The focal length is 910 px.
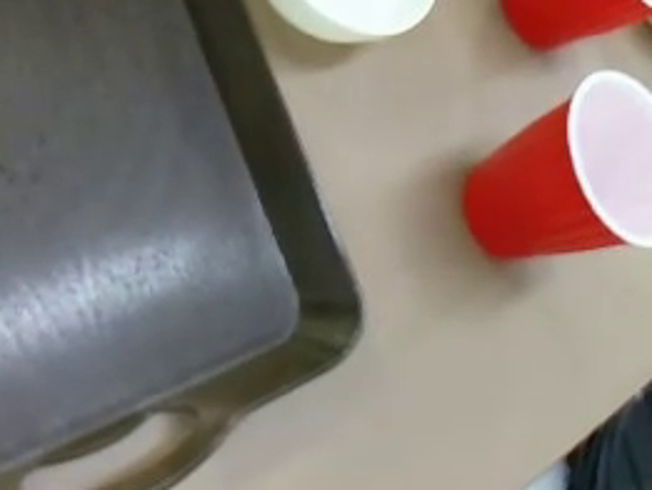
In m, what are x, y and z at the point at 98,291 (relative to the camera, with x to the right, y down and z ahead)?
(-0.108, 0.023, 0.421)

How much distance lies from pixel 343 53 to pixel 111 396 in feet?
0.843

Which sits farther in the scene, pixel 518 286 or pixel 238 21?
pixel 518 286

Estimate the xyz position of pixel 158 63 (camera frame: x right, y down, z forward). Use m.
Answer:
(-0.090, -0.094, 0.468)

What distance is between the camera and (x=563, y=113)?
1.567 feet

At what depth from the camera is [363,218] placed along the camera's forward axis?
0.535 meters

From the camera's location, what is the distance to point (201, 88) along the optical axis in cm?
48.2

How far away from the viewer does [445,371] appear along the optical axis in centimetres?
55.0

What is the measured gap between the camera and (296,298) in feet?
1.610

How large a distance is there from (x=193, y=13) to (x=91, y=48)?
6.4 centimetres

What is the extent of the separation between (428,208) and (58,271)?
248 mm

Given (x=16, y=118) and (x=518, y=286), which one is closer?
(x=16, y=118)

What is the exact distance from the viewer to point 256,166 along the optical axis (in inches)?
18.98

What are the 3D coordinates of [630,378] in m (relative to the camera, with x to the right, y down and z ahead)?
(0.223, 0.102, 0.641)

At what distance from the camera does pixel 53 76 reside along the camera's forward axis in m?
0.427

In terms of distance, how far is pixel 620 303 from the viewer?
2.156ft

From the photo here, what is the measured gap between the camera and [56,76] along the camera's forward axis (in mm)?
428

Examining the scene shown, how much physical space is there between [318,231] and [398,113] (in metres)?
0.140

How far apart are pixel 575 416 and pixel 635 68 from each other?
0.305 m

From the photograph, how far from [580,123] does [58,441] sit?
332 millimetres

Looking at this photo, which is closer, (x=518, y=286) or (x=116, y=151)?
(x=116, y=151)
